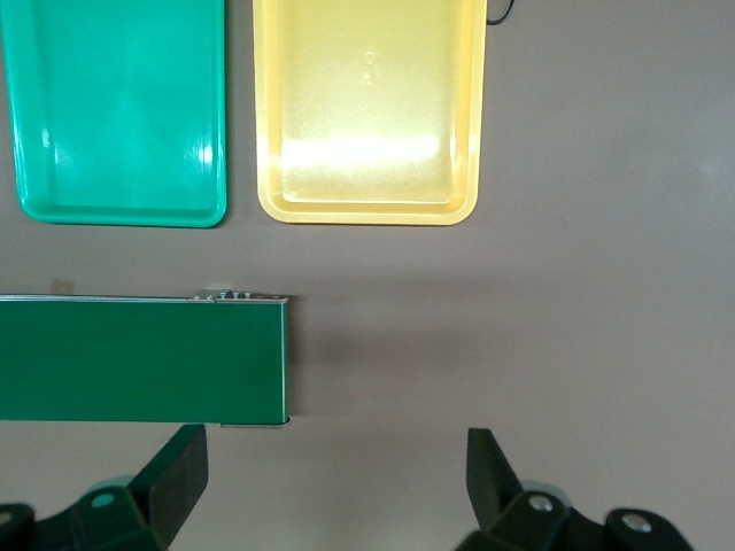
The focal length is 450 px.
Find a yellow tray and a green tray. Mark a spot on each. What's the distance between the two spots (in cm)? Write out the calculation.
Yellow tray: at (369, 86), depth ≈ 53.7 cm
Green tray: at (116, 83), depth ≈ 53.4 cm
Gap across the image ≈ 30.7 cm
Depth gap = 53.7 - 53.4 = 0.3 cm
Total distance = √(gap across the image² + depth gap²) = √(30.7² + 0.3²) = 30.7 cm
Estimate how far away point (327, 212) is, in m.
0.542
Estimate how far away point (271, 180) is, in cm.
53.8
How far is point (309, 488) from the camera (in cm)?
62.4
